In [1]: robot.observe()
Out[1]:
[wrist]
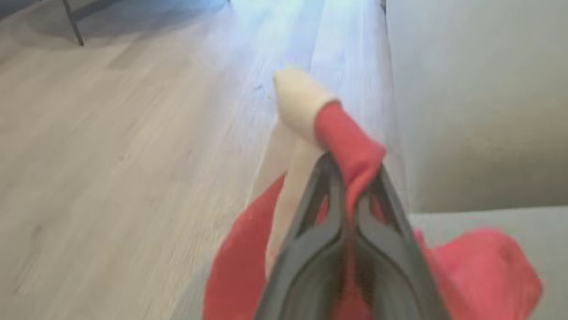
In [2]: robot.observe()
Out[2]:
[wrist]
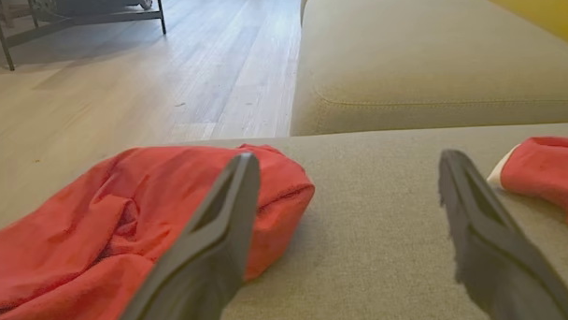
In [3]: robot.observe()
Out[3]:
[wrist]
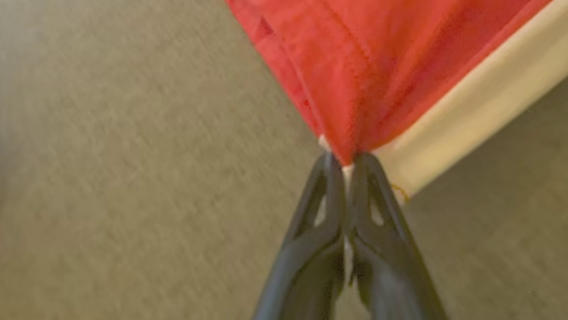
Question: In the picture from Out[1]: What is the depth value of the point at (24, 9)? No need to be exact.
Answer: 8 ft, roughly.

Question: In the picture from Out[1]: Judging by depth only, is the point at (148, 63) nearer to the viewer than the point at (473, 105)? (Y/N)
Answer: N

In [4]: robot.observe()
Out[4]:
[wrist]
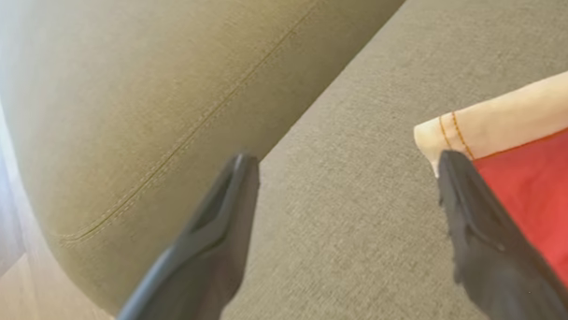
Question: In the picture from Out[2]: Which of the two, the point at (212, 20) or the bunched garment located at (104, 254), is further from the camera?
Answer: It's the point at (212, 20).

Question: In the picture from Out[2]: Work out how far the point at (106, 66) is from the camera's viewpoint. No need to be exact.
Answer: Close to 6 ft.

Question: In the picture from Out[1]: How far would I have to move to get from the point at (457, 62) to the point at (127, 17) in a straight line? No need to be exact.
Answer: approx 6 ft

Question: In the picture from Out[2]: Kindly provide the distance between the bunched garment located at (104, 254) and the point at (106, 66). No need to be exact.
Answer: I'd say 6 ft.

